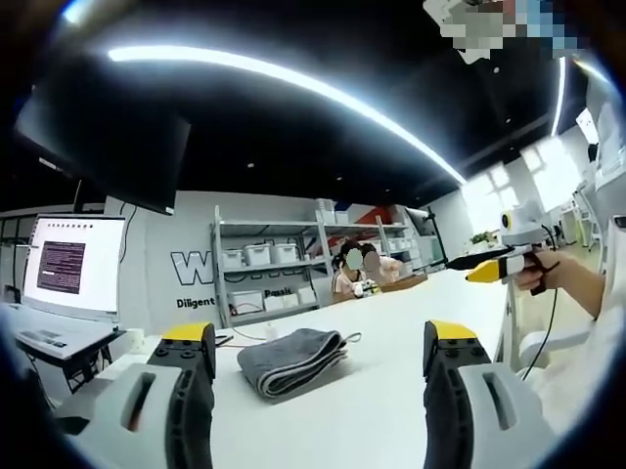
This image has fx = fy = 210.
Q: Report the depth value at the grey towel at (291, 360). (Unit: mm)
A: approximately 294 millimeters
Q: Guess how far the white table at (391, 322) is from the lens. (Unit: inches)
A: approximately 22.4 inches
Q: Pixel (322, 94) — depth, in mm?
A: approximately 1659 millimeters
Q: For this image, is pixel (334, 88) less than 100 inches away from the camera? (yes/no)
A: yes
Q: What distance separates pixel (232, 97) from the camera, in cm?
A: approximately 170.0 centimeters
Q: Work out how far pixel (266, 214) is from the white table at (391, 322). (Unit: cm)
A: approximately 303.9 centimeters
